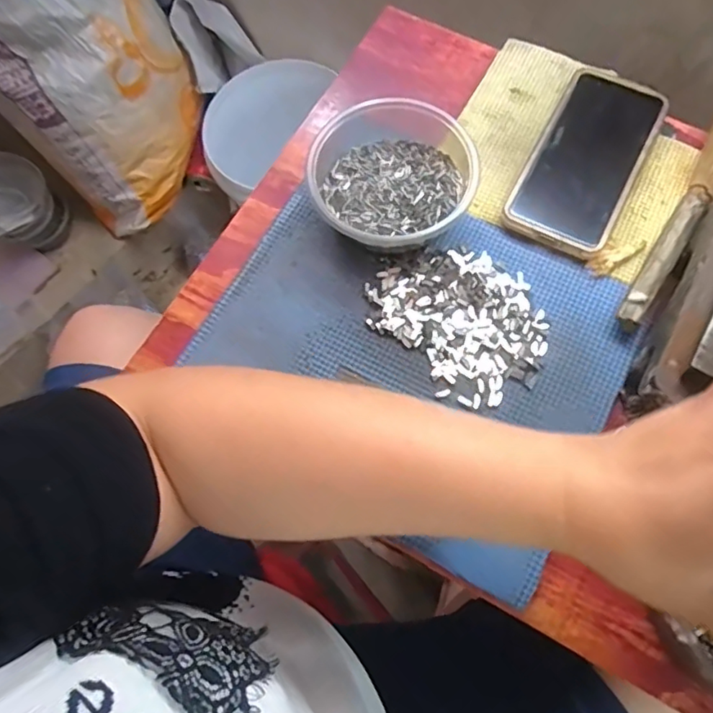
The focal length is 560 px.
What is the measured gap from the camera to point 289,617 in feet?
1.34

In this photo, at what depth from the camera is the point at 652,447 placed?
0.24 m

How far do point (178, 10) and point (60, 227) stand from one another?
16.38 inches

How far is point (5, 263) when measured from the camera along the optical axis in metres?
1.03

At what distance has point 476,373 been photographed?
0.38 metres

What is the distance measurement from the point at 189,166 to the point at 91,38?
0.754 feet

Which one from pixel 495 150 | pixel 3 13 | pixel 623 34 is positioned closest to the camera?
pixel 495 150

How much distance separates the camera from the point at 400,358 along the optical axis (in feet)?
1.27

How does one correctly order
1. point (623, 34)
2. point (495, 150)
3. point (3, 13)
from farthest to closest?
1. point (3, 13)
2. point (623, 34)
3. point (495, 150)

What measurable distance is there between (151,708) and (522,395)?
0.888 feet

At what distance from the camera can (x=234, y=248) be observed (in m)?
0.44

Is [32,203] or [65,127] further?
[32,203]

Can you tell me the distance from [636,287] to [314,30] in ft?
2.66

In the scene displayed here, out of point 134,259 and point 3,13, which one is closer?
point 3,13

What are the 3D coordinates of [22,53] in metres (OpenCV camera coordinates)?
(-0.475, -0.431, 0.842)

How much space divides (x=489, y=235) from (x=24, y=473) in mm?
326

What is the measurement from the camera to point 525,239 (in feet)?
1.37

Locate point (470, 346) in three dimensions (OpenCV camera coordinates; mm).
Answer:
(78, -7, 382)

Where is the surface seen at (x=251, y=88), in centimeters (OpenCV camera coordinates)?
(-18.0, -46.3, 100.4)

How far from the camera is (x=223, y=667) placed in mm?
232

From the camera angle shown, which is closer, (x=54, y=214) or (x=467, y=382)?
(x=467, y=382)

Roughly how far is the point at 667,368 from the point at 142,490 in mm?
290

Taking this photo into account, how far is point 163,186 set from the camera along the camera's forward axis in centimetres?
99.5
